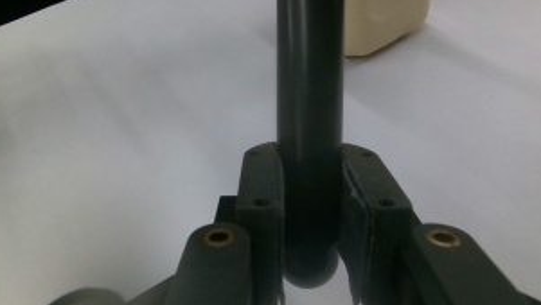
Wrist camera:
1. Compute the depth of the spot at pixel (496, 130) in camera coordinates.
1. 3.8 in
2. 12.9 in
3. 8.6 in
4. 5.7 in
3.
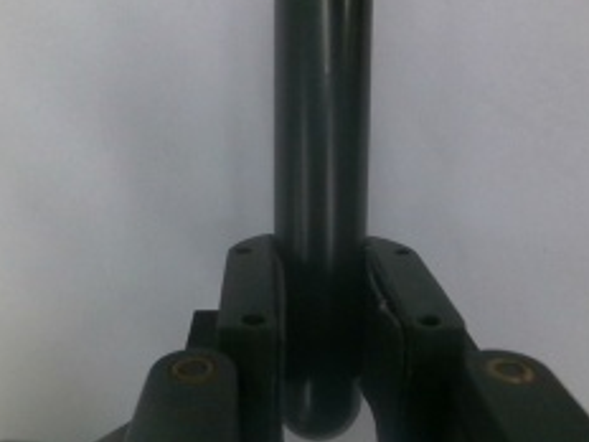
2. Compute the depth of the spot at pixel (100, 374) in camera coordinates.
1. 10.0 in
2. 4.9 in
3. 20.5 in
2.
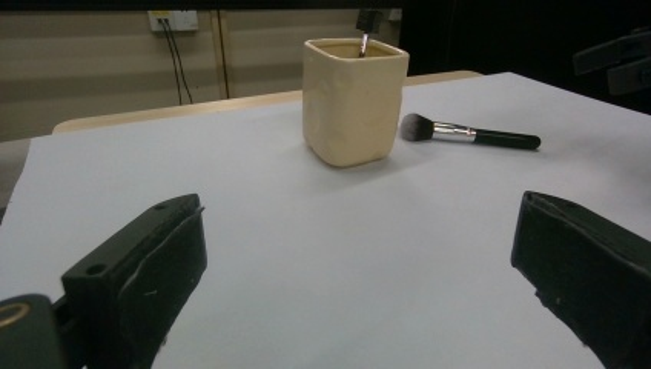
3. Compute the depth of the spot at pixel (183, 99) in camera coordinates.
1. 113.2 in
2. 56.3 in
2.
